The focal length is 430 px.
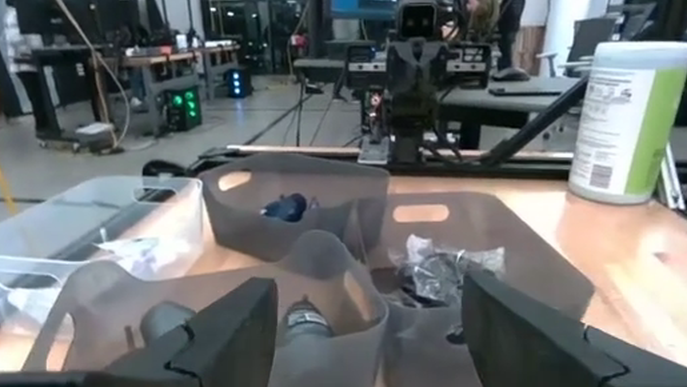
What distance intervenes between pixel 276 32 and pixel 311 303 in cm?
548.1

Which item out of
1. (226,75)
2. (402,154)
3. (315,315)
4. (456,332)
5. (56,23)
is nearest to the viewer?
(456,332)

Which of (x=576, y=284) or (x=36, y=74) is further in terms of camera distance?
(x=36, y=74)

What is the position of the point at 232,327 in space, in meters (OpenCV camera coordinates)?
(-0.019, 0.023, 0.072)

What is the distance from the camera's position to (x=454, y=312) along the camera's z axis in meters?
0.264

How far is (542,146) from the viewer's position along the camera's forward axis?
828 mm

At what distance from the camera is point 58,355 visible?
0.252 m

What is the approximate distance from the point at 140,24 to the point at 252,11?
1373mm

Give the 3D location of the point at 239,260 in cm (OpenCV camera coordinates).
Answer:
(-11.8, 7.7, 48.4)

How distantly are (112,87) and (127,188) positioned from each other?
15.936 feet

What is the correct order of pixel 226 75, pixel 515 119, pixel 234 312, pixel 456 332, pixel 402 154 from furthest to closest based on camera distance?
pixel 226 75
pixel 515 119
pixel 402 154
pixel 456 332
pixel 234 312

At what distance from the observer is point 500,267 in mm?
395

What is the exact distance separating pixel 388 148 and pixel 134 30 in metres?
4.589

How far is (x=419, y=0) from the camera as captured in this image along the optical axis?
1.807ft

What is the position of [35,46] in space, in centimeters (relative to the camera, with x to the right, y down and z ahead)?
(-303.9, -145.2, 415.9)

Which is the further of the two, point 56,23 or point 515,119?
point 56,23

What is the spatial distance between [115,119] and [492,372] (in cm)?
535.1

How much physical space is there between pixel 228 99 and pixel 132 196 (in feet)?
17.917

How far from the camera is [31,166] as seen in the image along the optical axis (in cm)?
375.1

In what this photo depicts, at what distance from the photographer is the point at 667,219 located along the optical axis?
0.575 metres

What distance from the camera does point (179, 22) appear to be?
5114 mm

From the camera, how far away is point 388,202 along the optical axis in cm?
44.0

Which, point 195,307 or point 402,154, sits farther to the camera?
point 402,154
